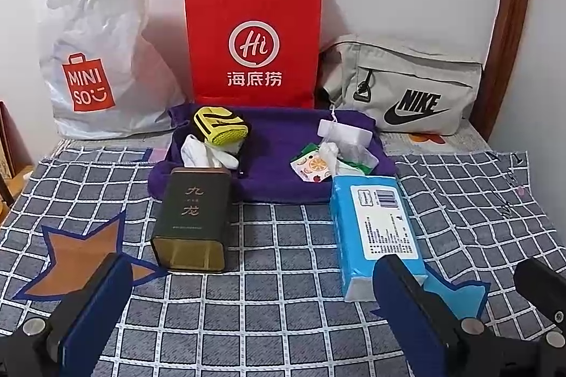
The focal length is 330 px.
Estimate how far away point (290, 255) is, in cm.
39.0
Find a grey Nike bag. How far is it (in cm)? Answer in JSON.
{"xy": [409, 89], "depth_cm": 56.1}
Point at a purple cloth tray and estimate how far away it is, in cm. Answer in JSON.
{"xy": [280, 143], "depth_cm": 56.7}
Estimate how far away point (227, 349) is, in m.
0.294
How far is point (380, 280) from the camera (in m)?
0.106
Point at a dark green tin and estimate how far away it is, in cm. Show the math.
Location: (193, 221)
Endpoints: (157, 216), (227, 222)
Span in pixels = sqrt((227 - 157)^2 + (222 - 216)^2) = 70 px
Actual span ≈ 7.9 cm
Distance = focal length * actual span / span in pixels = 330 * 7.9 / 70 = 37.2 cm
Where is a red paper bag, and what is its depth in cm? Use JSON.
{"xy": [253, 41], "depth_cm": 53.1}
